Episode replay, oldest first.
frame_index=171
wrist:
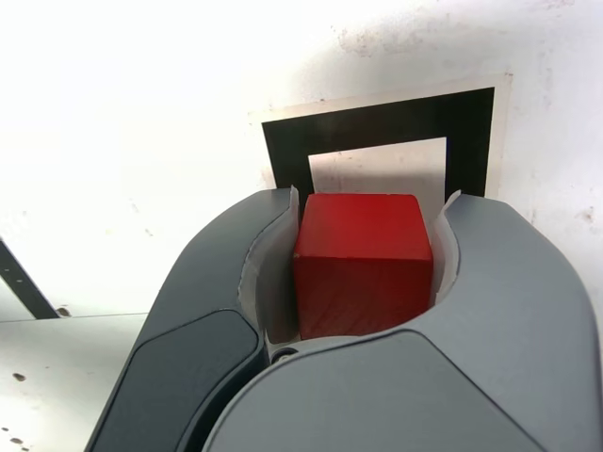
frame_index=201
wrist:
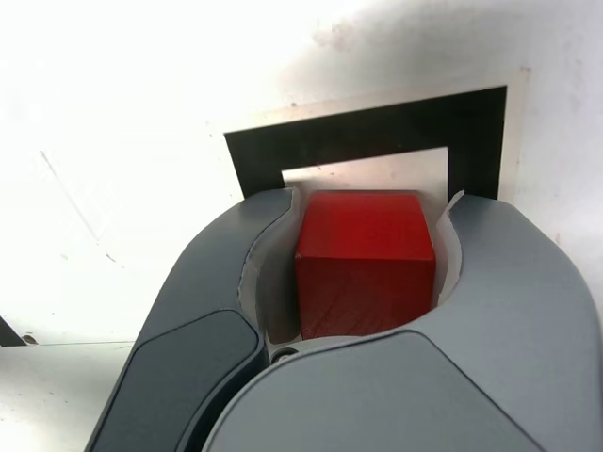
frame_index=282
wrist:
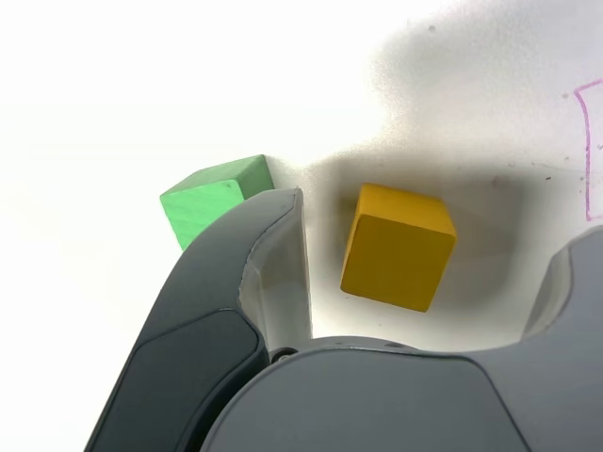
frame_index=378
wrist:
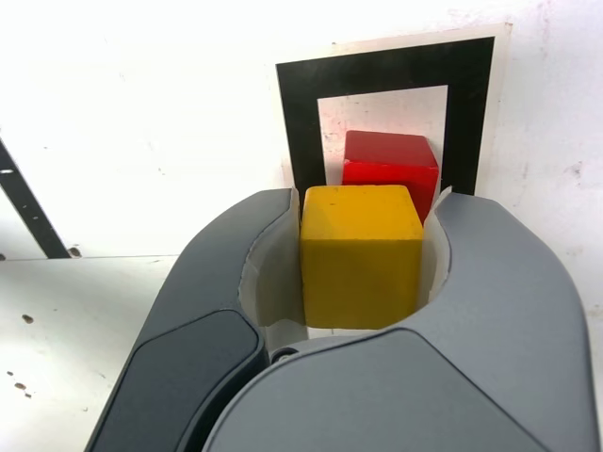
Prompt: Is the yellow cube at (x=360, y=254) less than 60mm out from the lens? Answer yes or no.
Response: No.

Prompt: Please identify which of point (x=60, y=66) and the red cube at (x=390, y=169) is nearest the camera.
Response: The red cube at (x=390, y=169).

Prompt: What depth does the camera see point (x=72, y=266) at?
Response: Roughly 266mm.

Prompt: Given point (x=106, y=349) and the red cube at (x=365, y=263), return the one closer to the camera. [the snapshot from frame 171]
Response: The red cube at (x=365, y=263).

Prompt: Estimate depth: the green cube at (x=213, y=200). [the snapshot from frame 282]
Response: Roughly 159mm.

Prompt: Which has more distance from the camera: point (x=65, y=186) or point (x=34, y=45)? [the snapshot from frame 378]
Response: Point (x=65, y=186).

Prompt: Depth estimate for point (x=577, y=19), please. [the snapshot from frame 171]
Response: Roughly 133mm.

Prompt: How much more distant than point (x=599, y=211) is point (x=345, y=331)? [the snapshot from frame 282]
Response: Roughly 59mm.

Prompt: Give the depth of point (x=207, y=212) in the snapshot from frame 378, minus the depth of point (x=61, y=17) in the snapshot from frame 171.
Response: 79mm.

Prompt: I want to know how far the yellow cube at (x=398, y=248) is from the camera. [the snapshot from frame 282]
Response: Roughly 152mm.

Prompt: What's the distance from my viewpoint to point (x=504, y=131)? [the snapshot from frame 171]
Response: Roughly 156mm.

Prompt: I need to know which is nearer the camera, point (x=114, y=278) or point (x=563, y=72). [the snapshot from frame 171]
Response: Point (x=563, y=72).

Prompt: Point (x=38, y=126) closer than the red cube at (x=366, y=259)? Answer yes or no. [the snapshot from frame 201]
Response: No.

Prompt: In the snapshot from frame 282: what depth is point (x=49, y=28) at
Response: Roughly 182mm.

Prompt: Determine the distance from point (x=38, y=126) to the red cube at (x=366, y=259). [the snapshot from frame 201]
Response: Roughly 138mm.

